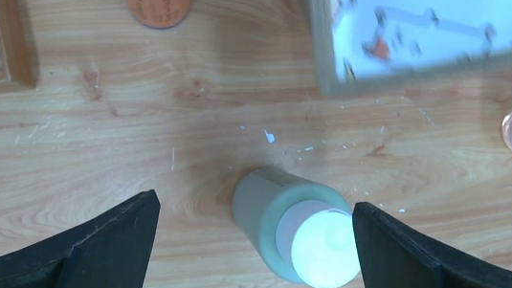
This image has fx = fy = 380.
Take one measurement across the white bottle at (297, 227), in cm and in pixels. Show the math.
Real span ≈ 6.4 cm
Endpoints: (281, 276), (314, 182)
Apparent span = sqrt((314 - 281)^2 + (276 - 182)^2) = 100 px
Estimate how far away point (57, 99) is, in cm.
32.1
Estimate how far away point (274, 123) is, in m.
0.363
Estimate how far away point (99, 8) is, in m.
0.323
